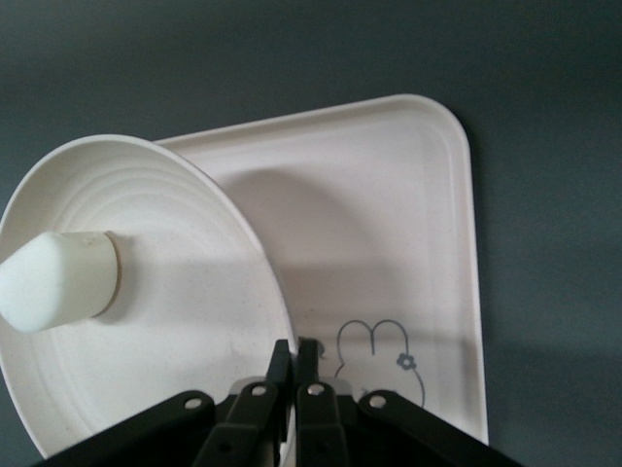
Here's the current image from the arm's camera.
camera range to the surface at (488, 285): 19.7 centimeters
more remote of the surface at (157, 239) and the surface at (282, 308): The surface at (157, 239)
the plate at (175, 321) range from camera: 18.8 centimeters
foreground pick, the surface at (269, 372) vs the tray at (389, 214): The surface at (269, 372)
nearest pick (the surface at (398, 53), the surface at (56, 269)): The surface at (56, 269)
